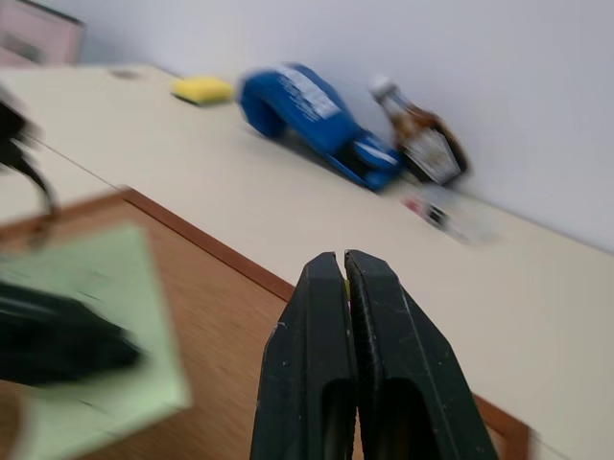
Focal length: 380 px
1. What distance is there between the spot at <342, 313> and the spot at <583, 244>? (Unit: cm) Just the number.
61.3
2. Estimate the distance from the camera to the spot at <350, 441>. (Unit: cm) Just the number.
6.1
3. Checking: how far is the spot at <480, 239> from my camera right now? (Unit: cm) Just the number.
48.1
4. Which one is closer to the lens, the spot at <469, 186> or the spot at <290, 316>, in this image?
spot at <290, 316>
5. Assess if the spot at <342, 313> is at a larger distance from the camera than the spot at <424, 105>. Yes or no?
no
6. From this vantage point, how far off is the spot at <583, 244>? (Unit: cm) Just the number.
53.5
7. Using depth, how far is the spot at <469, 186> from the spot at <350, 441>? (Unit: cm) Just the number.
61.6
